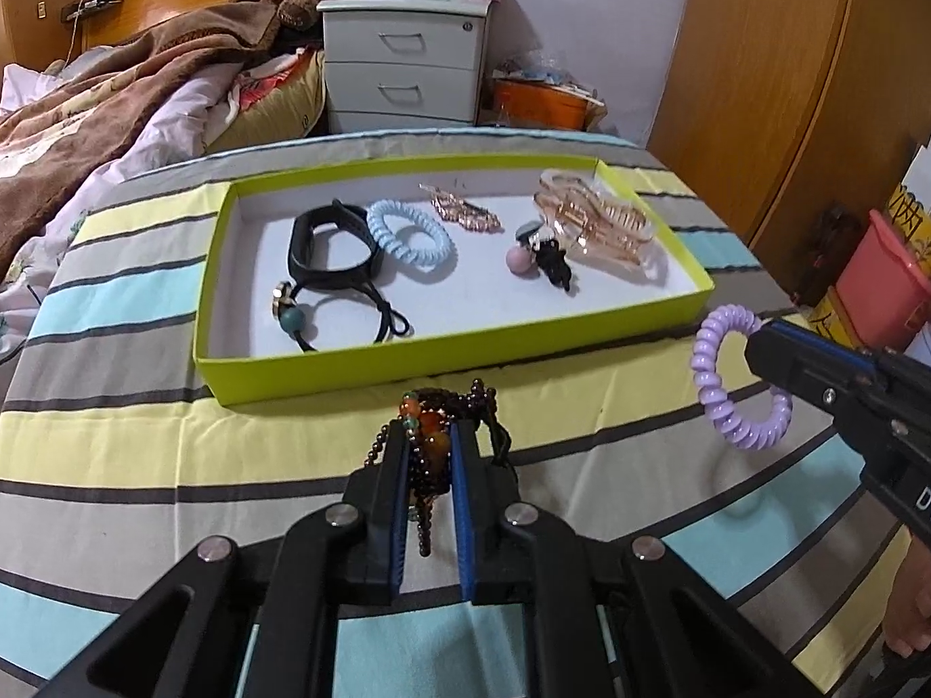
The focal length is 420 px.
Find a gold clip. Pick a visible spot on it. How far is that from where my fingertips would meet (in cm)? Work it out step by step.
Where the fingertips would meet: at (427, 434), depth: about 13.1 cm
Gold clip: at (462, 209), depth: about 27.1 cm
Forward = object depth - fingertip depth = 27.1 - 13.1 = 14.0 cm
Right of the fingertips: about 2.3 cm
Down from the fingertips: about -11.3 cm
Distance = sqrt(forward^2 + right^2 + down^2) = sqrt(14.0^2 + 2.3^2 + (-11.3)^2) = 18.1 cm
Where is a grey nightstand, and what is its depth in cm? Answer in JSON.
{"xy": [408, 55], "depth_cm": 83.5}
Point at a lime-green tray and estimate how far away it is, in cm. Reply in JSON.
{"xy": [435, 365], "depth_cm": 18.6}
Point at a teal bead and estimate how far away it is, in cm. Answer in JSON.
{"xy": [292, 319], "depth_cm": 19.5}
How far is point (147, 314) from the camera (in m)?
0.207
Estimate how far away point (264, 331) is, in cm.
20.2
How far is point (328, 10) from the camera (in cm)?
75.2
